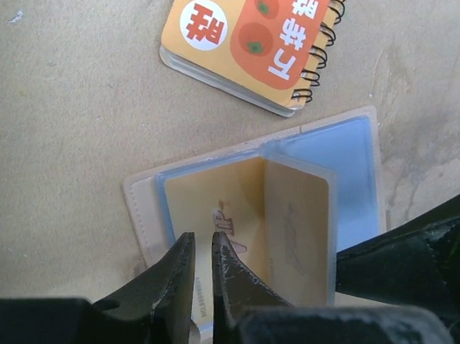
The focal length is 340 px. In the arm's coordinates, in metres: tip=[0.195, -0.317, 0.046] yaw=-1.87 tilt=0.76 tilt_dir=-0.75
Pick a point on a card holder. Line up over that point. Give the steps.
Card holder: pixel (141, 214)
Where the gripper would land: (183, 222)
Error right in the image: about -0.020 m
Error up in the image: about 0.005 m
Image right, in the arm's axes = (cos(yaw), sin(yaw)) = (cos(-1.87), sin(-1.87)) = (-0.295, -0.956)
Image up, in the arm's axes = (-sin(yaw), cos(yaw)) = (0.956, -0.295)
Move = error right * image right + error up * image up = -0.020 * (-0.295, -0.956) + 0.005 * (0.956, -0.295) = (0.011, 0.018) m
New position = tip + move = (0.195, -0.317) + (0.011, 0.018) = (0.206, -0.299) m
Length of the move = sqrt(0.011^2 + 0.018^2) = 0.021 m
Lined up before moving (within 0.02 m)? 0.021 >= 0.02, so no
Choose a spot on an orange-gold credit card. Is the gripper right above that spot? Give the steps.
Orange-gold credit card: pixel (218, 206)
Where the gripper would land: (183, 222)
Error right in the image: about 0.019 m
Error up in the image: about 0.007 m
Image right, in the arm's axes = (cos(yaw), sin(yaw)) = (cos(-1.87), sin(-1.87)) = (-0.295, -0.956)
Image up, in the arm's axes = (-sin(yaw), cos(yaw)) = (0.956, -0.295)
Move = error right * image right + error up * image up = 0.019 * (-0.295, -0.956) + 0.007 * (0.956, -0.295) = (0.001, -0.020) m
New position = tip + move = (0.195, -0.317) + (0.001, -0.020) = (0.196, -0.337) m
Length of the move = sqrt(0.001^2 + (-0.020)^2) = 0.02002 m
Lined up (within 0.02 m)? 0.02002 >= 0.02, so no
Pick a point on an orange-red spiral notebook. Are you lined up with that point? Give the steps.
Orange-red spiral notebook: pixel (258, 26)
Where the gripper would land: (183, 222)
Error right in the image: about 0.035 m
Error up in the image: about 0.096 m
Image right, in the arm's axes = (cos(yaw), sin(yaw)) = (cos(-1.87), sin(-1.87)) = (-0.295, -0.956)
Image up, in the arm's axes = (-sin(yaw), cos(yaw)) = (0.956, -0.295)
Move = error right * image right + error up * image up = 0.035 * (-0.295, -0.956) + 0.096 * (0.956, -0.295) = (0.081, -0.062) m
New position = tip + move = (0.195, -0.317) + (0.081, -0.062) = (0.276, -0.379) m
Length of the move = sqrt(0.081^2 + (-0.062)^2) = 0.102 m
Lined up (within 0.02 m)? 0.102 >= 0.02, so no
